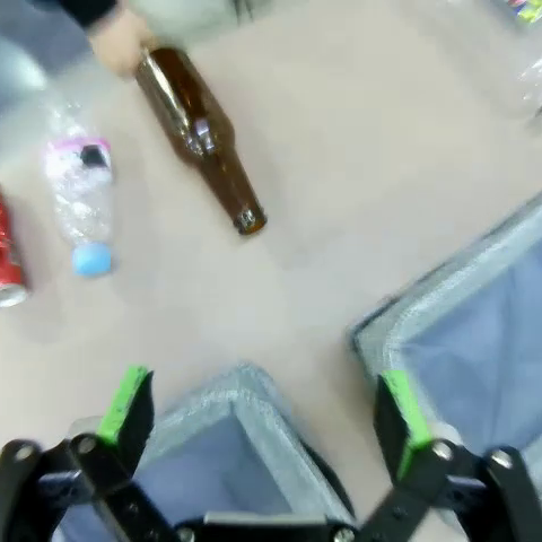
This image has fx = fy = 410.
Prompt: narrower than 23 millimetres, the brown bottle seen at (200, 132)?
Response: no

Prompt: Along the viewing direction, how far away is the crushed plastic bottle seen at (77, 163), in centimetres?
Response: 33.0 centimetres

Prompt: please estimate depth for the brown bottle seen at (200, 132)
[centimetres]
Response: 31.9 centimetres

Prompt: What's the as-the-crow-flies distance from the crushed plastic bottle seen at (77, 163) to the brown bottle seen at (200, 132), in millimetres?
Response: 112 millimetres

